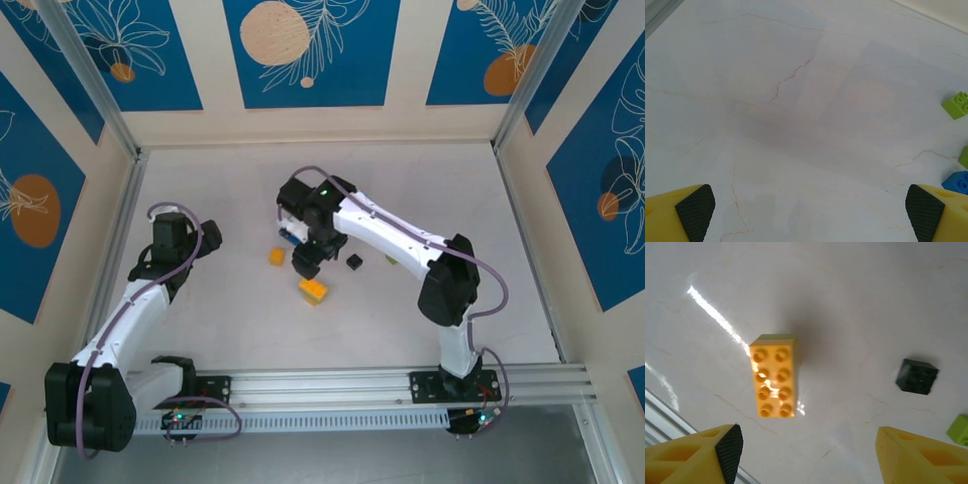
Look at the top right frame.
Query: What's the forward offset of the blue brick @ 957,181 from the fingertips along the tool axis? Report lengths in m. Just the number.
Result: 0.122
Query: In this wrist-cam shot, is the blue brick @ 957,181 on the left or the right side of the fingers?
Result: right
